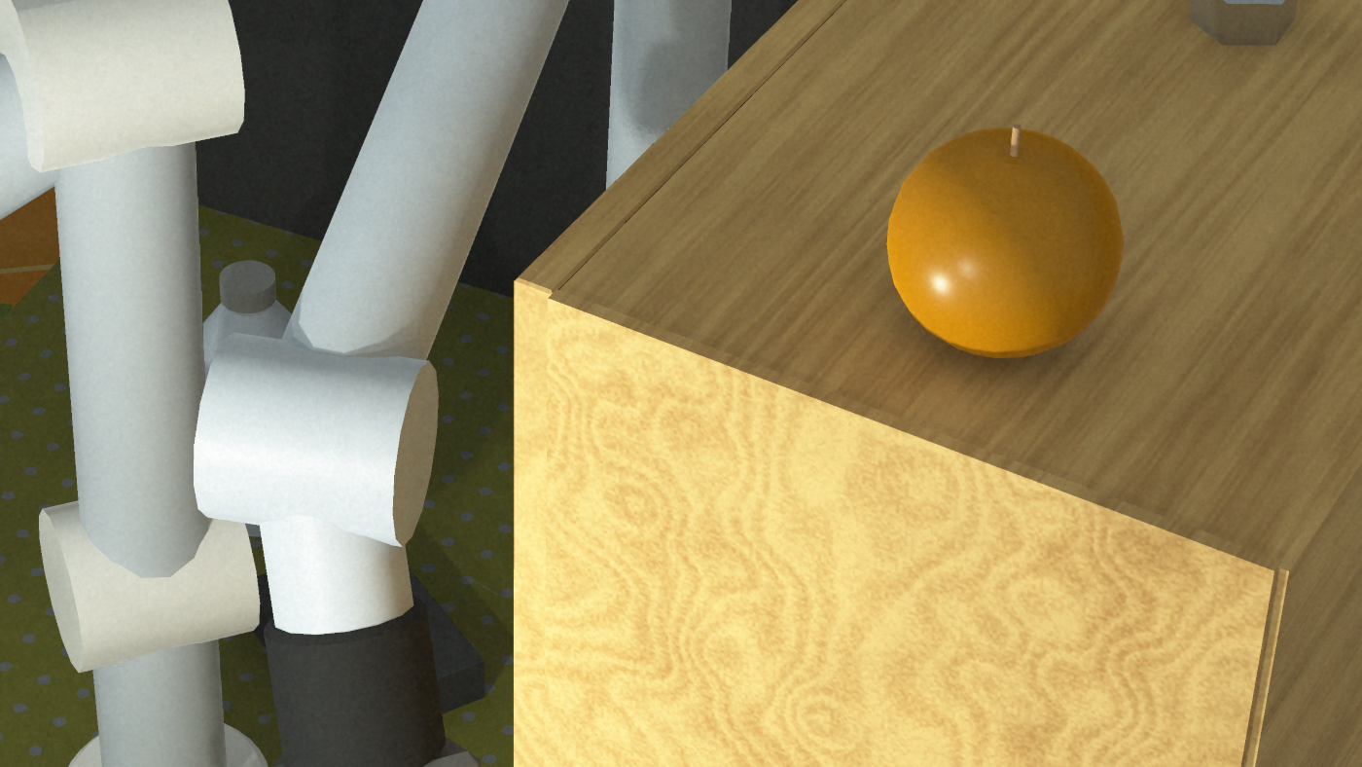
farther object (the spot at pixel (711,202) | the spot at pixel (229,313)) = the spot at pixel (229,313)
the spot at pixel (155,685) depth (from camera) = 1.80 m
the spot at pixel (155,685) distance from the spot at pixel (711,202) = 0.68 m
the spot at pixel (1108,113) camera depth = 1.25 m
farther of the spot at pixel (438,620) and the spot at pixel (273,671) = the spot at pixel (438,620)
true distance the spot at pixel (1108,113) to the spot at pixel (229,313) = 0.85 m
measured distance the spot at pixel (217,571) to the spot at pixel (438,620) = 0.25 m
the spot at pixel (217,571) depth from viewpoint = 1.77 m
